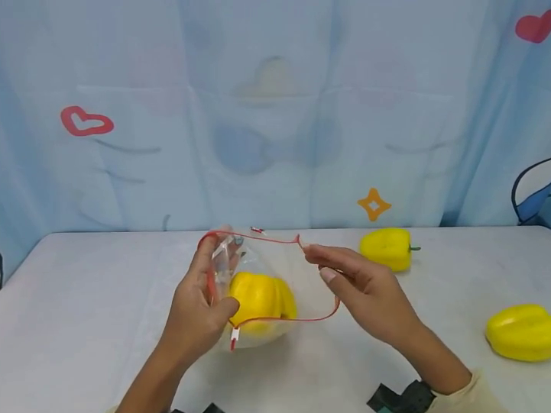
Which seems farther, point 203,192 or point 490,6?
point 203,192

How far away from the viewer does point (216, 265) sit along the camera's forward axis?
1.454 ft

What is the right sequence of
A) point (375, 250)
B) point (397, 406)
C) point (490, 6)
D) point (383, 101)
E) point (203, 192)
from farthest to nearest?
point (203, 192), point (375, 250), point (383, 101), point (490, 6), point (397, 406)

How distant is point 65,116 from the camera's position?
22.63 inches

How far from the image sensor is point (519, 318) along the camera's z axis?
486mm

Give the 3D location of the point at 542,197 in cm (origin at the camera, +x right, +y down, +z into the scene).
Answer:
(53.0, -1.9, 69.4)

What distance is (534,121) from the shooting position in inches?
22.66

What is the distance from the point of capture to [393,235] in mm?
628

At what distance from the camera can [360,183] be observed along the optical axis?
0.67 m

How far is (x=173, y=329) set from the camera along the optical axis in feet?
1.26

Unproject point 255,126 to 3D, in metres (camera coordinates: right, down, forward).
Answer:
(-0.030, -0.136, 0.573)

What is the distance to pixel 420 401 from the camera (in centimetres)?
35.6

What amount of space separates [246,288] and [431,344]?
21.1 cm

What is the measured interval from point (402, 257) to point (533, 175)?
0.973 feet

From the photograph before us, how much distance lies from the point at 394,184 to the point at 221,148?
0.32 meters

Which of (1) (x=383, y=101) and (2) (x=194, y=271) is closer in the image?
(2) (x=194, y=271)

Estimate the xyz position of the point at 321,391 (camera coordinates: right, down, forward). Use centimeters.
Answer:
(6.1, 26.7, 49.2)

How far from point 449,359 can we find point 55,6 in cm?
61.6

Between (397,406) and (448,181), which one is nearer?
(397,406)

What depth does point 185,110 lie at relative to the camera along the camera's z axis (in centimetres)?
56.7

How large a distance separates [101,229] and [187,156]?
0.28 m

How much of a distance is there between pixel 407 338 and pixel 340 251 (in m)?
0.12

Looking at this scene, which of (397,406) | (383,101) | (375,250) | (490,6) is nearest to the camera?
(397,406)
